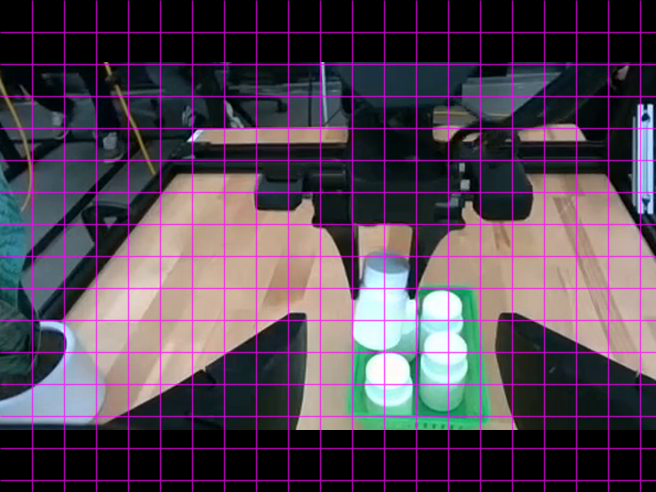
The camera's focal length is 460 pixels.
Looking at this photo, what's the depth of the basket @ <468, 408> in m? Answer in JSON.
{"estimate_m": 0.39}

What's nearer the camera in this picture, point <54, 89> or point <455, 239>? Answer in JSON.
{"estimate": "point <455, 239>"}

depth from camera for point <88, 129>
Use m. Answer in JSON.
{"estimate_m": 3.33}

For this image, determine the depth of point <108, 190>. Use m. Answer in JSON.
{"estimate_m": 2.74}

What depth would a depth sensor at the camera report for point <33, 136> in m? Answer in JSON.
{"estimate_m": 3.37}

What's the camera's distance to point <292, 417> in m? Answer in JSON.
{"estimate_m": 0.09}

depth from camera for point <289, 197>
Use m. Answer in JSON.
{"estimate_m": 0.31}

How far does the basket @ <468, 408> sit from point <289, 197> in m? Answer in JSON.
{"estimate_m": 0.24}

